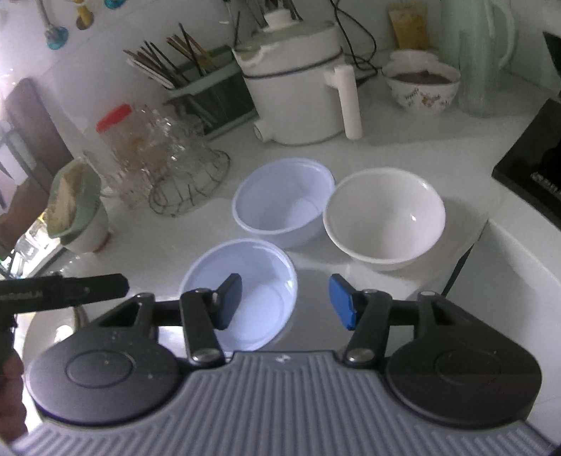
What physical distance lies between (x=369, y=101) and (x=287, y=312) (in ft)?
1.476

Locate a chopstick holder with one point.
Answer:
(195,75)

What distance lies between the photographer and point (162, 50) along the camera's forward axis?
0.431 metres

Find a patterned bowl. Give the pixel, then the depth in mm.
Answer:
(422,86), 316 mm

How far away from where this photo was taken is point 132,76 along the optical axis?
1.445 ft

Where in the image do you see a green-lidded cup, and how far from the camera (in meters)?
(75, 206), 0.318 meters

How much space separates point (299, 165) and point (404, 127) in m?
0.213

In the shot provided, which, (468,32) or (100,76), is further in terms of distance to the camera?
(100,76)

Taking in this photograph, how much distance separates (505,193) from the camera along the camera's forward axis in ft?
0.791

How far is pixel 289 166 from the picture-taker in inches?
12.74

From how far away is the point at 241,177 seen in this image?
409 millimetres

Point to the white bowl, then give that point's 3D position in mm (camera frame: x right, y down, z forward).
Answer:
(385, 217), at (118, -11, 278)

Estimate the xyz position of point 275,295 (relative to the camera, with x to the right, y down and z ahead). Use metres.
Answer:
(-0.005, 0.068, 0.257)

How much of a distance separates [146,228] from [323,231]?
296mm

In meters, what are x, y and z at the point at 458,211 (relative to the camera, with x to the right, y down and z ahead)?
(0.206, -0.017, 0.253)

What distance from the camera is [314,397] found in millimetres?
44

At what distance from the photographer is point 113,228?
1.439 ft

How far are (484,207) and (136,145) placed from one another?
1.817 feet

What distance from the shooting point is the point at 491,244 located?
23.9 cm

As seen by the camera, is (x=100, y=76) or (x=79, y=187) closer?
(x=79, y=187)

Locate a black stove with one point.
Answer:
(536, 160)

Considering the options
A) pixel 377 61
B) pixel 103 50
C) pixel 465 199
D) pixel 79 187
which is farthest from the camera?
pixel 377 61
